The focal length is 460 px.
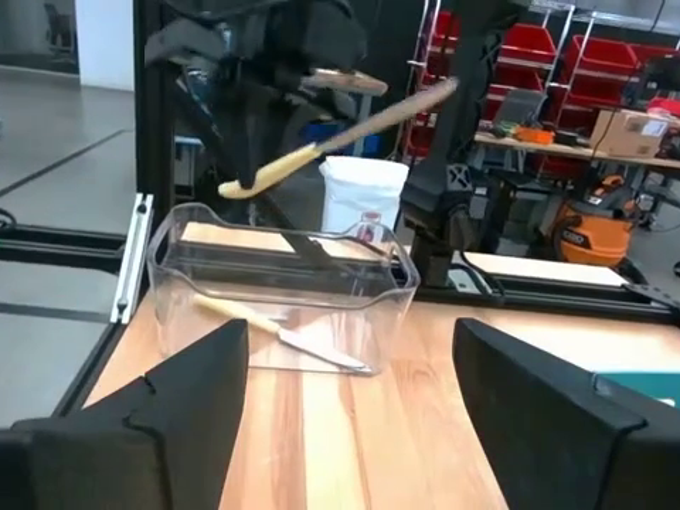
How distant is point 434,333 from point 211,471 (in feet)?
1.596

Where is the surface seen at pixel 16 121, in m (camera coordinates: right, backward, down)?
(-3.060, -4.074, -1.266)

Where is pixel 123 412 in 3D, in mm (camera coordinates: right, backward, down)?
(-29, -59, 21)

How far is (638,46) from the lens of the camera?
3670 mm

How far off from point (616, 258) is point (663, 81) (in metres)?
1.766

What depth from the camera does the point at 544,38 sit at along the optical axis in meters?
3.605

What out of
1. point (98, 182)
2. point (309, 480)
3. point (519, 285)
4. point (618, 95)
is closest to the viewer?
point (309, 480)

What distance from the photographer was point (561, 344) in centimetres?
56.4

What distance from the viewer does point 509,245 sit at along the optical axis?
2990 millimetres

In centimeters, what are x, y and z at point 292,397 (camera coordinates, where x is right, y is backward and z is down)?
(-4.3, -40.9, 12.8)

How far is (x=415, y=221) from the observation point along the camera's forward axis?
59.4 centimetres

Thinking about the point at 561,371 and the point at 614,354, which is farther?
the point at 614,354

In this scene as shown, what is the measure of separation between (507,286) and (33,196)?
119.19 inches

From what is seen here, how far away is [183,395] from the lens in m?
0.065

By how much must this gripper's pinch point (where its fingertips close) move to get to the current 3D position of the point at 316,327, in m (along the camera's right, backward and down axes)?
(-0.025, -0.315, 0.049)

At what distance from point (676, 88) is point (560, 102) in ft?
2.631

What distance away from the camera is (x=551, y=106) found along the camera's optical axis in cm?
382.9

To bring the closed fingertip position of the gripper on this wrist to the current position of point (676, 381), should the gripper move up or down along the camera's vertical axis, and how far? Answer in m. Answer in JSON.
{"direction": "down", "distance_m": 0.070}

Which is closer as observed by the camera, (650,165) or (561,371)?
(561,371)

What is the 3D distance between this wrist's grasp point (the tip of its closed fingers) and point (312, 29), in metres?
0.271

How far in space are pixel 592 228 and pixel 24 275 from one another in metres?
3.058

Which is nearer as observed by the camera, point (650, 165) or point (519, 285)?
point (519, 285)

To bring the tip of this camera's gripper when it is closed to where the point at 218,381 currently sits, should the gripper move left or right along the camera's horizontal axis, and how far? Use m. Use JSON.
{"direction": "left", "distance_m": 0.024}

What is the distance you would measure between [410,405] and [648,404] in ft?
1.237

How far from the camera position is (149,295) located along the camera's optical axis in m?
0.514

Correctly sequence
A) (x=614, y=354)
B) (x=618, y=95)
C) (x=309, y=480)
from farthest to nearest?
1. (x=618, y=95)
2. (x=614, y=354)
3. (x=309, y=480)

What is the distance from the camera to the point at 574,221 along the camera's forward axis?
2842 mm
